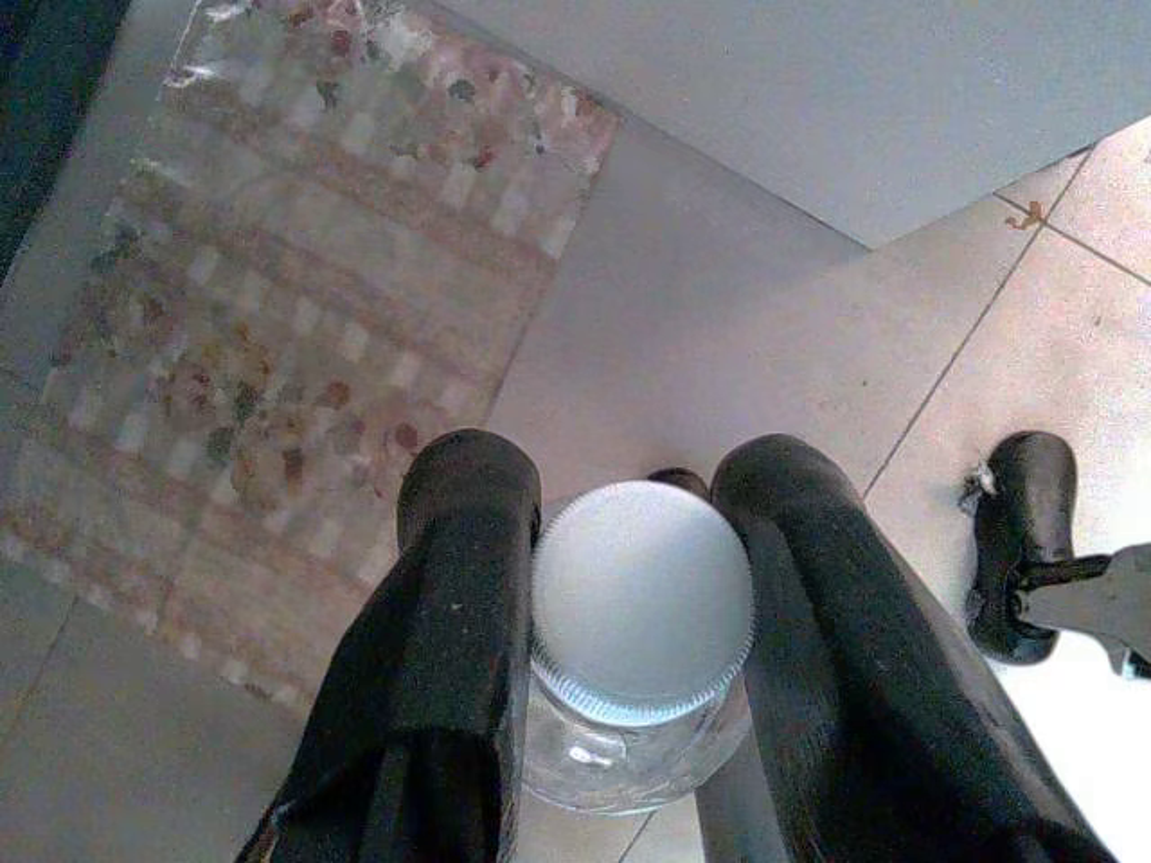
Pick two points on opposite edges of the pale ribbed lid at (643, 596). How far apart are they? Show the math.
Actual size ≈ 2.8 cm
Edge pixels: (643, 482), (643, 725)
Size in pixels = 725 - 482 = 243 px
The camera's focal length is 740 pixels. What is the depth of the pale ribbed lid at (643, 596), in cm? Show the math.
Distance from the camera = focal length × actual size / size in pixels = 740 × 2.8 / 243 = 8.5 cm
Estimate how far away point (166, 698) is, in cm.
71.7
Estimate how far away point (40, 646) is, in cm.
72.3
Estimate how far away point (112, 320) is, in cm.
67.3
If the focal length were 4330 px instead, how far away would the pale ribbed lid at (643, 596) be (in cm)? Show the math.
Distance from the camera = focal length × actual size / size in pixels = 4330 × 2.8 / 243 = 49.9 cm
